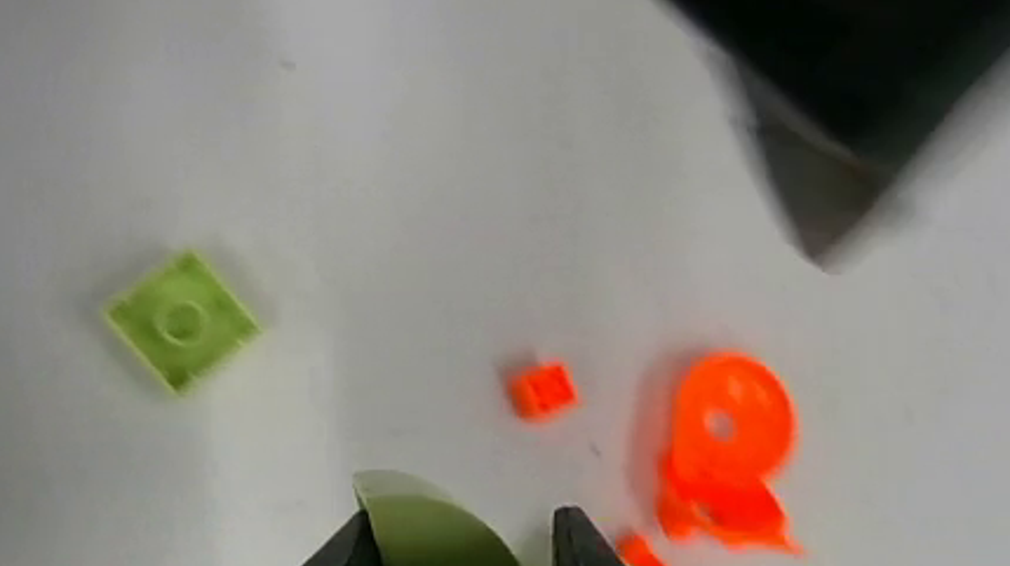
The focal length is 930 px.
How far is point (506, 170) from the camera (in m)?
0.321
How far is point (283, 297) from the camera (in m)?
0.287
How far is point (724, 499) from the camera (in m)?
0.321
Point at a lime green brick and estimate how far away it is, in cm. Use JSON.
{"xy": [182, 320], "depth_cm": 25.5}
